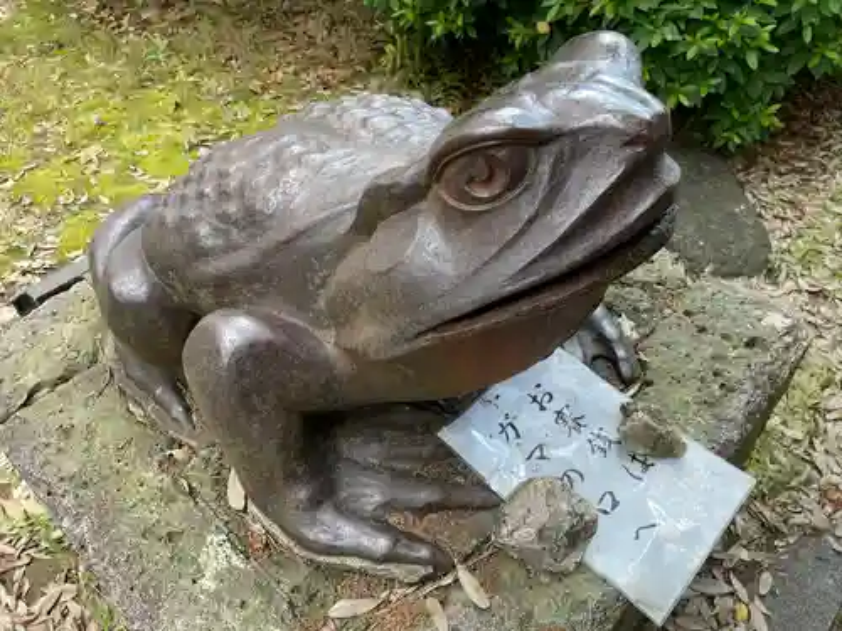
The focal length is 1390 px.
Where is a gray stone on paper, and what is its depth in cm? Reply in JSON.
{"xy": [546, 525], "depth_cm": 121.2}
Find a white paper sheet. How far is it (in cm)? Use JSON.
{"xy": [605, 475], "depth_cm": 127.5}
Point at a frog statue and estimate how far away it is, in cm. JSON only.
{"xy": [383, 285], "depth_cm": 107.2}
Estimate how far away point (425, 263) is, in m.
1.048
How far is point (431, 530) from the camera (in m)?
1.277
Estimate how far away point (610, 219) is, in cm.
100.5
